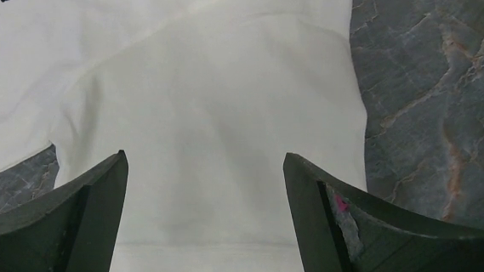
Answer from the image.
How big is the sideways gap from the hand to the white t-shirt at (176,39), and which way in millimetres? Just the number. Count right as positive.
-20
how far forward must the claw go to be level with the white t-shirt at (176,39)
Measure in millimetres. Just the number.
103
